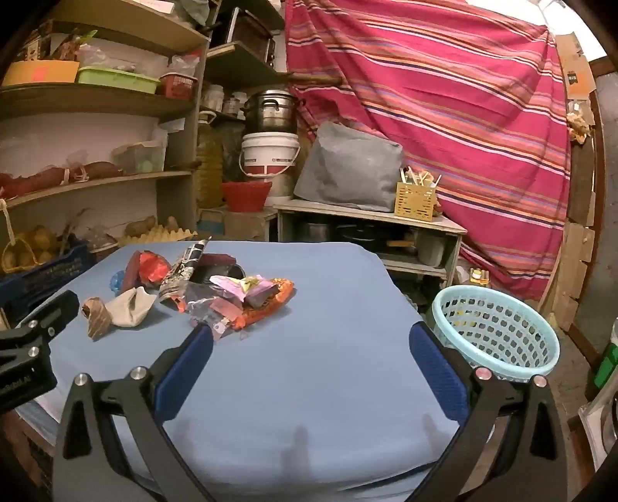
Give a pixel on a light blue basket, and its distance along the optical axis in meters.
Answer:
(498, 332), 0.358 meters

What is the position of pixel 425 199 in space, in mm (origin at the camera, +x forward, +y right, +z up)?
(804, 434, 203)

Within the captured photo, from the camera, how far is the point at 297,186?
1.143m

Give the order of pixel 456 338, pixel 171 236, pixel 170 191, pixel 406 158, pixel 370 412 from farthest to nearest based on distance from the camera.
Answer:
pixel 406 158 > pixel 170 191 > pixel 171 236 > pixel 456 338 > pixel 370 412

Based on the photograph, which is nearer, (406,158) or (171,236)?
(171,236)

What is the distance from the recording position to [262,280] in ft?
1.030

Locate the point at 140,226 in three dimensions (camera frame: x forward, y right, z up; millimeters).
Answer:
(818, -724, 114)

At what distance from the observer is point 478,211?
1.012m

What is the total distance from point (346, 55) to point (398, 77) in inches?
12.43

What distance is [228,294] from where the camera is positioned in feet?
0.912

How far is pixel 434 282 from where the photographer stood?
97.6 centimetres

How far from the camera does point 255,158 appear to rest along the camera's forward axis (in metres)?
1.079

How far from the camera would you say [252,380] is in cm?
21.3

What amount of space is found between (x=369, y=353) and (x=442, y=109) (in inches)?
50.09

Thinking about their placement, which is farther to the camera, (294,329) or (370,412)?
(294,329)

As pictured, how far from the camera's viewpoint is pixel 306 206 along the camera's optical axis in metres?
0.957

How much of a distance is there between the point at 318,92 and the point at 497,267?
1440 millimetres

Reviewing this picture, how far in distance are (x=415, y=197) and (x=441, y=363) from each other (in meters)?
0.863
